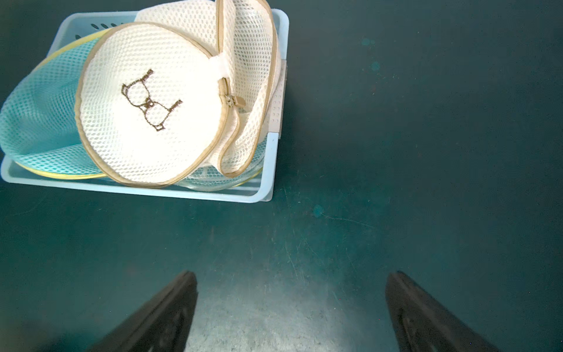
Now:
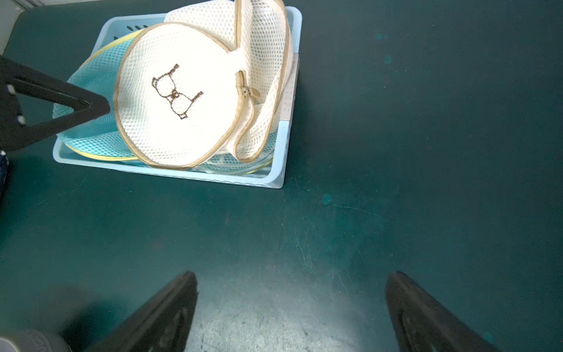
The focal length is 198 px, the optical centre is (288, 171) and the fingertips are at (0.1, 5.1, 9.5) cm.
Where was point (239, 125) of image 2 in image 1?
[224, 137]
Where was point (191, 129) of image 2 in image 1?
[169, 141]
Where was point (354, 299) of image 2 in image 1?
[350, 316]
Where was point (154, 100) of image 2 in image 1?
[125, 110]
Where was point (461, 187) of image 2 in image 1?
[451, 194]
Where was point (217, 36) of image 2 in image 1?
[197, 39]
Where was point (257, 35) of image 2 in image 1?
[240, 38]
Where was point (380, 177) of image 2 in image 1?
[371, 186]
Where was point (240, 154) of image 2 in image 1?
[225, 167]
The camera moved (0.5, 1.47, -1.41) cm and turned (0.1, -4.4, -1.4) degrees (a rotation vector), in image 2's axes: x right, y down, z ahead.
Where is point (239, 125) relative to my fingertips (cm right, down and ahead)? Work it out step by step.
In image 1: (224, 137)
Lens distortion: small, but non-square pixels can throw off triangulation
Depth by eye ≈ 22.6 cm
Right of the camera ≈ -5.6 cm
Down from the camera ≈ -4.9 cm
Offset = (right, down, depth) - fingertips = (-5.6, -4.9, 22.6) - (0.1, 5.1, 9.5) = (-5.7, -10.0, 13.1) cm
If I closed now, would that point be between the fingertips? no
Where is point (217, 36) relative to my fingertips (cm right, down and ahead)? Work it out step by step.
In image 1: (197, 39)
Lens distortion: small
Corrected for the turn = (197, 39) rotated by (-0.1, 4.4, 1.4) degrees = (218, 42)
Disparity in y = 42 - 36 = 6 px, too small to triangulate
Depth by eye ≈ 23.6 cm
Right of the camera ≈ -8.5 cm
Down from the camera ≈ -15.0 cm
Offset = (right, down, depth) - fingertips = (-8.5, -15.0, 23.6) - (0.1, 5.1, 9.5) = (-8.6, -20.1, 14.1) cm
If I closed now, would that point be between the fingertips? no
